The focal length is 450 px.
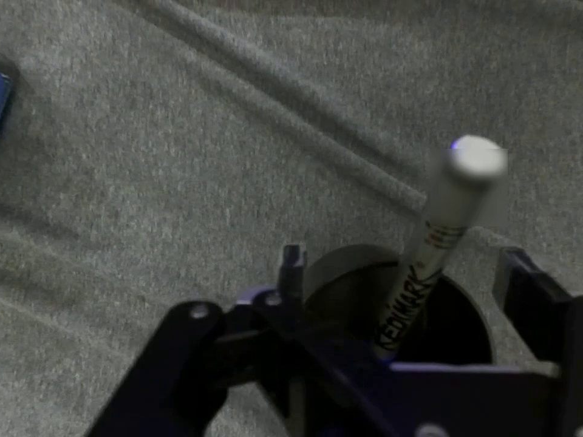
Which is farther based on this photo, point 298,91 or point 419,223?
point 298,91

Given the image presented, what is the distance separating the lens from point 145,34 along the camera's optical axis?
288 millimetres

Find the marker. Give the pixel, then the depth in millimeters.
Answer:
[412,294], 182 millimeters

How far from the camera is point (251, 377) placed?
0.388 ft

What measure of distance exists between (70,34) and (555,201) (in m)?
0.33

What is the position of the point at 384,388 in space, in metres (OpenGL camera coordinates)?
(0.017, -0.030, -0.078)

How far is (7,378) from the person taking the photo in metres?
0.30

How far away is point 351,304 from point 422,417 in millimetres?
141

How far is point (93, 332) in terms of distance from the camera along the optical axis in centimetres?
29.5

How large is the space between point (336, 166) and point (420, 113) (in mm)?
65

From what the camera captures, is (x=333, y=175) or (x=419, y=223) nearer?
(x=419, y=223)

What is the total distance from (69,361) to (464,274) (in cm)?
26.2

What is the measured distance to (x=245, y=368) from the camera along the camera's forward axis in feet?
0.38

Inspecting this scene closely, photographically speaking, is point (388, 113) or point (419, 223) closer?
point (419, 223)

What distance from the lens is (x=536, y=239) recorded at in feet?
0.93

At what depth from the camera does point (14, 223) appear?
0.29 m

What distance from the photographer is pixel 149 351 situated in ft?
0.33

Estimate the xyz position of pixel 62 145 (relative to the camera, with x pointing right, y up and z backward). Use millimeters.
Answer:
(-143, 46, -292)
